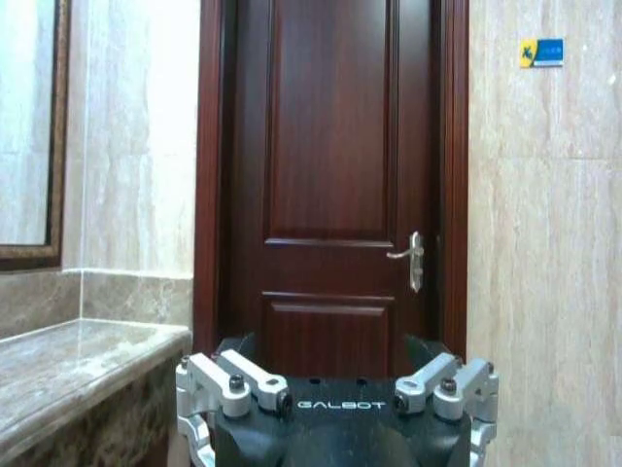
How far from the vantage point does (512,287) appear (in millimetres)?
927

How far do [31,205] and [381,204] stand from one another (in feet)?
3.726

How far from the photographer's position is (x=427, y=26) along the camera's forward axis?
106.2 cm

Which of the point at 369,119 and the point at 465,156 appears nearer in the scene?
the point at 465,156

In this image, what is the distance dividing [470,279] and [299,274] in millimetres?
526

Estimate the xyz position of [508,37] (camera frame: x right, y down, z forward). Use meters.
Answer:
(0.577, -0.453, 0.960)

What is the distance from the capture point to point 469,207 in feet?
3.095

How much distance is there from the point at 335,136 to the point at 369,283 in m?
0.387

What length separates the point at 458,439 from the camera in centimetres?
11.2

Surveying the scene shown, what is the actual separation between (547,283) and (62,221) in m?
1.420

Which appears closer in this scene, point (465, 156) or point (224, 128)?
point (465, 156)

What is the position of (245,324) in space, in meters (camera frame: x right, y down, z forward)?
(-0.243, 0.220, 1.054)

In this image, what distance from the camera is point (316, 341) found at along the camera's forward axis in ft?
3.428

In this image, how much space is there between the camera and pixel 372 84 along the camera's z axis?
1071 mm

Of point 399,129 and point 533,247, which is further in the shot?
point 399,129

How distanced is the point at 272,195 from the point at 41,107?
779 mm

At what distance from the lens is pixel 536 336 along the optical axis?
0.918 metres

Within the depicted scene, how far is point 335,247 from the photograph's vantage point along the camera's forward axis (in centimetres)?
105.5

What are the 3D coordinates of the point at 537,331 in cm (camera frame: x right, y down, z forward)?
(63.8, 20.7, 91.9)

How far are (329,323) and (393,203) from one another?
1.191 ft

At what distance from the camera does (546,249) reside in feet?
3.044
